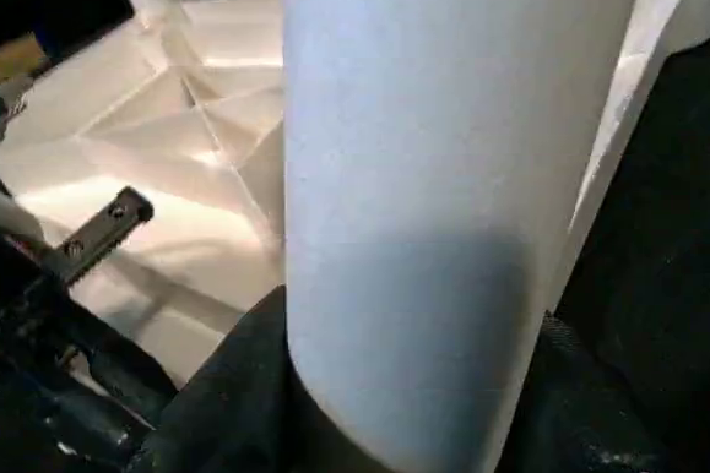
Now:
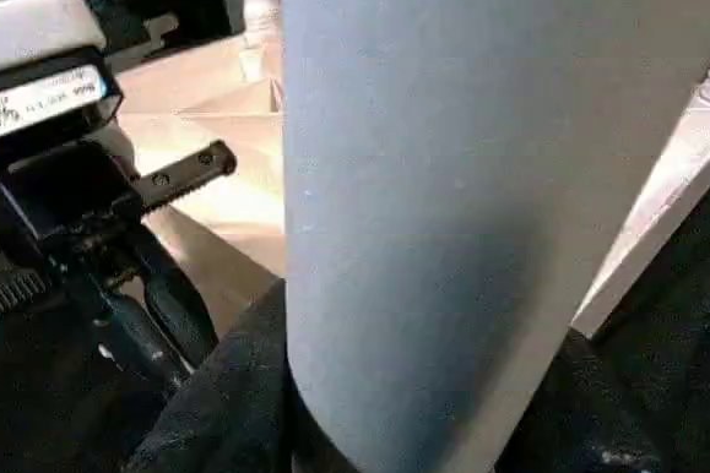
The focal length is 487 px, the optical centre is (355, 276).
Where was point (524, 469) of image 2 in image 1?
on the gripper
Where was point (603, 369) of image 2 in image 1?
on the gripper
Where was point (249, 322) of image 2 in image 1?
on the gripper
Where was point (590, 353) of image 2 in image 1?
on the gripper
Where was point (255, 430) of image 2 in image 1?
on the gripper
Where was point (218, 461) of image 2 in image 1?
on the gripper
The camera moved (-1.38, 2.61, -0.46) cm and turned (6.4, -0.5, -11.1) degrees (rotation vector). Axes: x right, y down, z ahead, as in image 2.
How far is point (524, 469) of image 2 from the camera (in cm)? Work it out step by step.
In image 1: it moves with the camera, so can't triangulate
Depth ≈ 7.0 cm
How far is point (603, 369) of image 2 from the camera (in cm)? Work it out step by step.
In image 1: it moves with the camera, so can't triangulate
Depth ≈ 7.1 cm
